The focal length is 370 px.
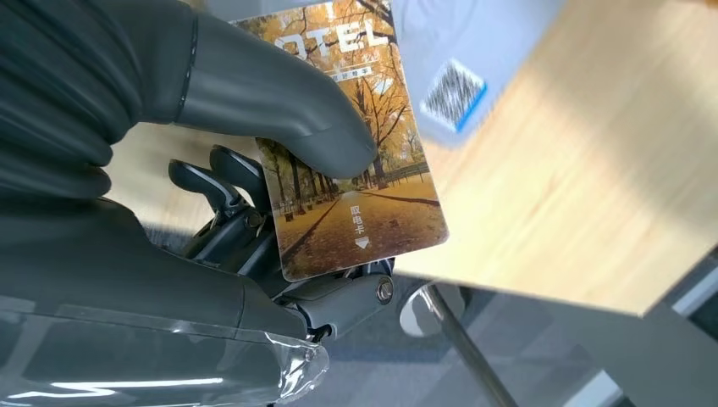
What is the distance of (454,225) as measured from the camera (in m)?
0.240

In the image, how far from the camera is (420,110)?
5.98 inches

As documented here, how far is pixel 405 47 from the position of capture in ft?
0.447
